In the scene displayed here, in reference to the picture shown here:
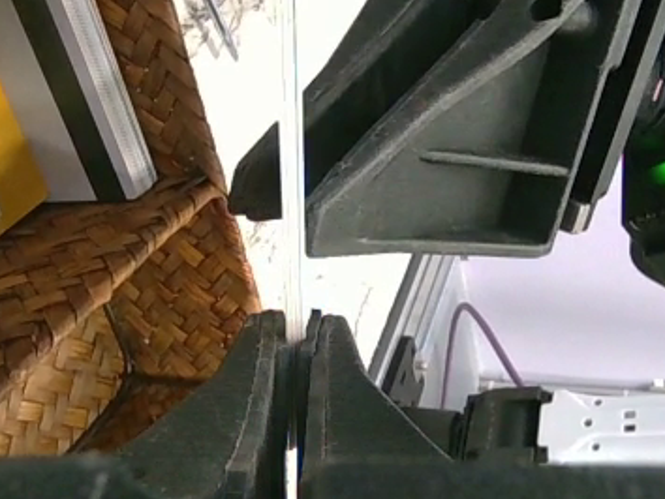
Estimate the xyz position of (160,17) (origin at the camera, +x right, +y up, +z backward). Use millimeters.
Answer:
(-54, 73, -230)

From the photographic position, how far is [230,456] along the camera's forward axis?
7.8 cm

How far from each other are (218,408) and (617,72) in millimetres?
152

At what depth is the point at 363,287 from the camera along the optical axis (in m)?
0.60

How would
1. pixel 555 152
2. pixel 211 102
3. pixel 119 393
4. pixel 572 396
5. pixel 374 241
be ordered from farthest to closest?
pixel 572 396 > pixel 211 102 > pixel 119 393 > pixel 555 152 > pixel 374 241

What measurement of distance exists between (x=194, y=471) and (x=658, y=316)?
873mm

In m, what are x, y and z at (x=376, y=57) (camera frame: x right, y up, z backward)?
(0.011, 0.049, -0.187)

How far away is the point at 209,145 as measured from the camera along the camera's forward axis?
9.83 inches

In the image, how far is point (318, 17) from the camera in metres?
0.52

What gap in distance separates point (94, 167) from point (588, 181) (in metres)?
0.16

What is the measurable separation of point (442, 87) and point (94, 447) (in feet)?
0.70

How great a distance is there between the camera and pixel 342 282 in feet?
1.84

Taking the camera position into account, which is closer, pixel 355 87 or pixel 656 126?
pixel 355 87

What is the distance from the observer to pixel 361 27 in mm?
192

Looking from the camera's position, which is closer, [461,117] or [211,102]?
[461,117]

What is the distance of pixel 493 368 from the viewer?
3.150 feet

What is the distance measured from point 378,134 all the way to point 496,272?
0.75 meters

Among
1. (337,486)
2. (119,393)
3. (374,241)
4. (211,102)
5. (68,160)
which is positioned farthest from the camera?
(211,102)

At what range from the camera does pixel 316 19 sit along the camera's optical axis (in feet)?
1.69

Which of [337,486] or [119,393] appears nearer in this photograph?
[337,486]

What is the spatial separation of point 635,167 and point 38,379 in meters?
0.25

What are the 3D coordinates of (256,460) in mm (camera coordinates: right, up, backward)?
(-8, -23, -80)

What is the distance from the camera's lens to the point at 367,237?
0.17 m
